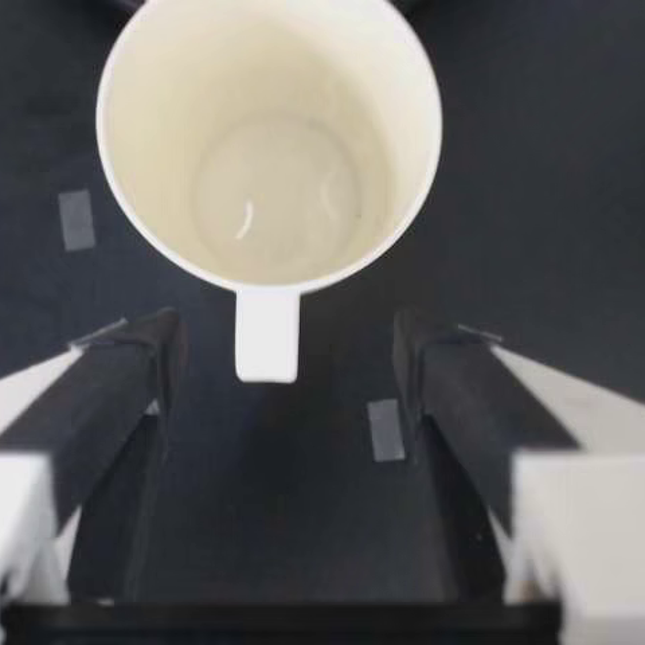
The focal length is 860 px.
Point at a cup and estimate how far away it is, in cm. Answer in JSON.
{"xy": [269, 128], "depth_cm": 27.8}
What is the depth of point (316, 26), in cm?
21.3
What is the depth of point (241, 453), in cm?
27.5
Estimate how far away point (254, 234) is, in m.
0.276
